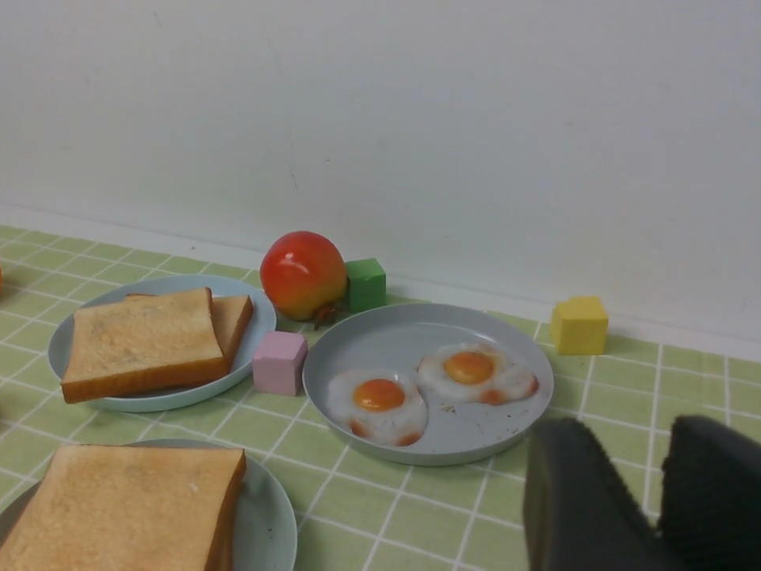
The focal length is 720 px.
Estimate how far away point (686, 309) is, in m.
0.601
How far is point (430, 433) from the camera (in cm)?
50.4
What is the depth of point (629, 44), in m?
0.524
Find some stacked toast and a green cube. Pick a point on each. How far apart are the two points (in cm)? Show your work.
Stacked toast: at (120, 507), depth ≈ 40.3 cm
Green cube: at (365, 284), depth ≈ 63.7 cm
Difference across the image ≈ 19.4 cm
Depth difference = 63.7 - 40.3 = 23.4 cm
Distance = √(difference across the image² + depth difference²) = √(19.4² + 23.4²) = 30.4 cm
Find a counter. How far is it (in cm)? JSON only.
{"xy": [728, 396], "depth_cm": 52.8}
